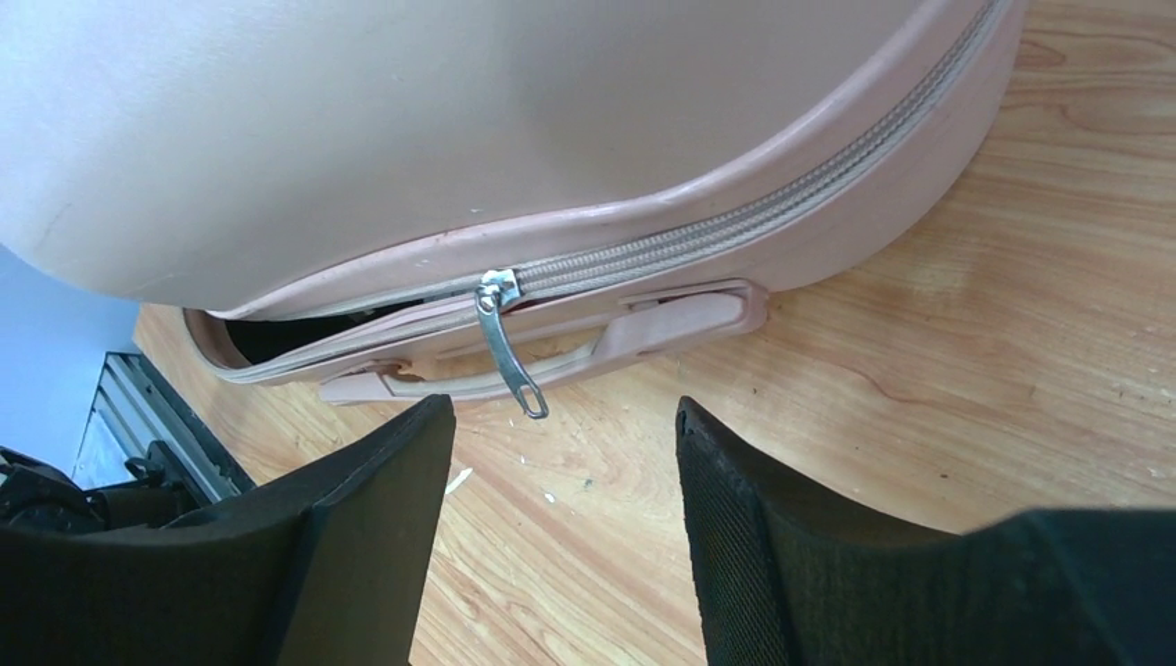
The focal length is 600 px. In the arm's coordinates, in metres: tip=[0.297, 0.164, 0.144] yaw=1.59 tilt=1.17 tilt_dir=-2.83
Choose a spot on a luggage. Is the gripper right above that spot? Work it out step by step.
Luggage: pixel (413, 183)
Spot straight below the gripper: (740, 429)
Gap right in the image ≈ -0.019 m
Gap up in the image ≈ 0.052 m
Image right, in the arm's axes = (cos(yaw), sin(yaw)) = (cos(1.59), sin(1.59)) = (-0.019, 1.000)
Image up, in the arm's axes = (-sin(yaw), cos(yaw)) = (-1.000, -0.019)
Move = gap right · image right + gap up · image up = -0.019 · (-0.019, 1.000) + 0.052 · (-1.000, -0.019) = (-0.052, -0.020) m
Target = tip + move = (0.297, 0.164) + (-0.052, -0.020) = (0.245, 0.144) m
Length of the move = √((-0.052)² + (-0.020)²) = 0.056 m
Lined up (within 0.02 m)? 0.056 ≥ 0.02, so no
